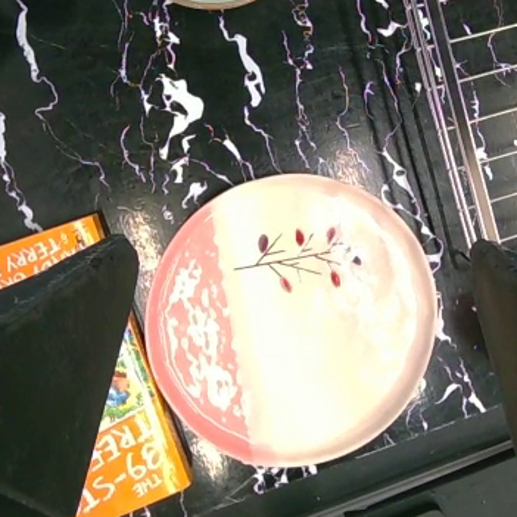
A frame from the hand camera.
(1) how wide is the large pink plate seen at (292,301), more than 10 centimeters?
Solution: Yes.
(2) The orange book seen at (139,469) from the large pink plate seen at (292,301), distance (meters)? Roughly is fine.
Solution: Between the orange book seen at (139,469) and the large pink plate seen at (292,301), the distance is 0.15 meters.
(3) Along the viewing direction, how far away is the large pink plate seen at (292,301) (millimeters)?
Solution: From where the picture was taken, the large pink plate seen at (292,301) is about 413 millimeters away.
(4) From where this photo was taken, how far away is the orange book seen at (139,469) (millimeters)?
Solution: The orange book seen at (139,469) is at a depth of 382 millimeters.
